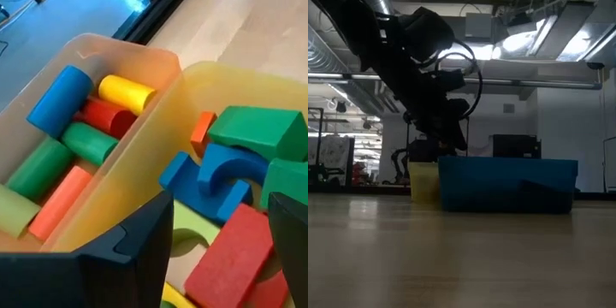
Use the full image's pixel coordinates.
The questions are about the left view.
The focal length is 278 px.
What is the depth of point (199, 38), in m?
0.316
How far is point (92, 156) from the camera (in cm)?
23.4
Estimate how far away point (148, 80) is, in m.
0.251
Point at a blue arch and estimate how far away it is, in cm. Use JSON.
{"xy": [211, 175], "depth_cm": 18.4}
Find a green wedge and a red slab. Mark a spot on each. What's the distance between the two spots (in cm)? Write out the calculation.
Green wedge: at (260, 128), depth ≈ 17.2 cm
Red slab: at (229, 256), depth ≈ 15.3 cm
Offset across the image ≈ 7.6 cm
Depth offset = 17.2 − 15.3 = 1.9 cm
Straight-line distance = √(offset across the image² + depth offset²) = √(7.6² + 1.9²) = 7.8 cm
